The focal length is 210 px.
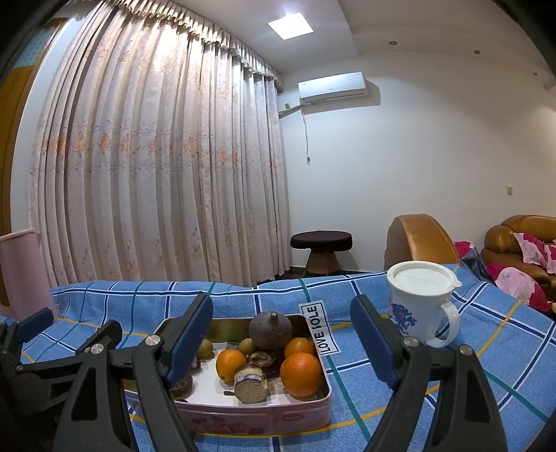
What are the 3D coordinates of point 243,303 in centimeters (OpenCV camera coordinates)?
(-5.5, 9.7, 30.9)

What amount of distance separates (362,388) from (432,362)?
160 mm

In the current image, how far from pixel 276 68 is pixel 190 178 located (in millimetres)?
2093

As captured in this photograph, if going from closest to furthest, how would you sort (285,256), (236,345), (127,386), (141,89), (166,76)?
(127,386), (236,345), (141,89), (166,76), (285,256)

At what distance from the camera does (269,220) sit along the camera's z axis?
2.209 m

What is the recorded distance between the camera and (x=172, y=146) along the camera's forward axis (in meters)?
1.185

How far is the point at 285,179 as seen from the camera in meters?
2.452

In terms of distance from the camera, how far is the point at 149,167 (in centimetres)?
104.0

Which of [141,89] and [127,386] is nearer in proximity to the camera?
[127,386]

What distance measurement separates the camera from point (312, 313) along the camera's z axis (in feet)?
0.974

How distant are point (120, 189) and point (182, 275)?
2.263ft

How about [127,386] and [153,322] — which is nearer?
[127,386]

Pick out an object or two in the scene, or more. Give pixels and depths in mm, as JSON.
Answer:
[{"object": "mug", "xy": [418, 301], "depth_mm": 193}, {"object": "open tin", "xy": [257, 415], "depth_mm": 125}, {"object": "blue-checked tabletop", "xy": [243, 295], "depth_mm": 319}]

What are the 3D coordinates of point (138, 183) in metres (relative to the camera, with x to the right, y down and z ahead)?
(-0.833, -0.327, 1.021)

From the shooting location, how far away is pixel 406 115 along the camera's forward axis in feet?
5.806

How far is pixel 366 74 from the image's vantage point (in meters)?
1.827

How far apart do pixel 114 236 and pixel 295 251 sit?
2.074 meters

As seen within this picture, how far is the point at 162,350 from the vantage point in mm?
69
